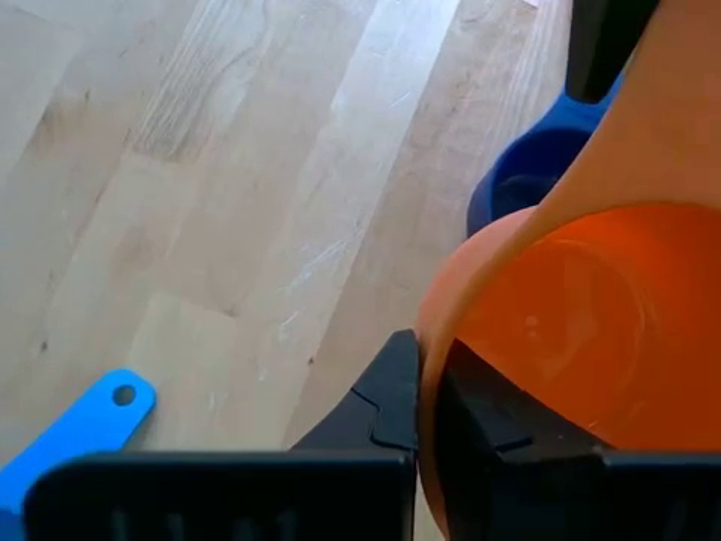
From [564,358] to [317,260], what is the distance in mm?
168

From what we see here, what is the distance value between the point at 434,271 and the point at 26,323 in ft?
0.719

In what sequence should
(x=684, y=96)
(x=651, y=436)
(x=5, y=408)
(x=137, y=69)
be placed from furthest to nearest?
1. (x=137, y=69)
2. (x=5, y=408)
3. (x=651, y=436)
4. (x=684, y=96)

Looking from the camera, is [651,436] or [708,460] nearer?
[708,460]

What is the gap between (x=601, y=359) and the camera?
126 mm

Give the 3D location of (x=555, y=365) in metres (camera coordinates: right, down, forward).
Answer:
(0.052, 0.025, 0.128)

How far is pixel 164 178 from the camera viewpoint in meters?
0.271

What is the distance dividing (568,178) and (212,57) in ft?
0.852

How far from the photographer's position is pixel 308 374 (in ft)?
0.870

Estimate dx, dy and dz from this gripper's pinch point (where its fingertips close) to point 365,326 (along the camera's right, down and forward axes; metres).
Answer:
(-0.011, 0.011, 0.162)

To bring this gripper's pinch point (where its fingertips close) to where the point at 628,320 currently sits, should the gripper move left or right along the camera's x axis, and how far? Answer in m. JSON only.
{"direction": "right", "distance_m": 0.057}

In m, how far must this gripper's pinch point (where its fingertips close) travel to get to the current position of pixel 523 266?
0.039

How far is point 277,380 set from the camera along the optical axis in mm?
263

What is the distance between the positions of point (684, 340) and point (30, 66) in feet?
1.084

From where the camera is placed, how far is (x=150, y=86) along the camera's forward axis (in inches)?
10.90

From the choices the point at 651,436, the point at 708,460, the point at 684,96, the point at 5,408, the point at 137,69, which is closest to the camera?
the point at 708,460

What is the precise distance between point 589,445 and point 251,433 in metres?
0.228

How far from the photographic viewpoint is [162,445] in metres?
0.255

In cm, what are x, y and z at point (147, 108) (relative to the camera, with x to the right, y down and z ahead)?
(-11.9, -9.0, 27.5)

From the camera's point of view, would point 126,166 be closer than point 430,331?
No

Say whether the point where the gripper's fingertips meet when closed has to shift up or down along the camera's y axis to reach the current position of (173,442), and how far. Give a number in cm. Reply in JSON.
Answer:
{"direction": "down", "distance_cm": 7.0}

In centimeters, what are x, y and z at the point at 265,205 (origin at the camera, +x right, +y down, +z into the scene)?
(-5.3, -3.6, 27.4)

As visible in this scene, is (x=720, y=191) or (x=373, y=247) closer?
(x=720, y=191)

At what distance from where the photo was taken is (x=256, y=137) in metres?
0.278

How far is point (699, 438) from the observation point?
0.107 metres

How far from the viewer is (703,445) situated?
0.345 feet

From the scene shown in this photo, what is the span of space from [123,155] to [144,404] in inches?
5.32
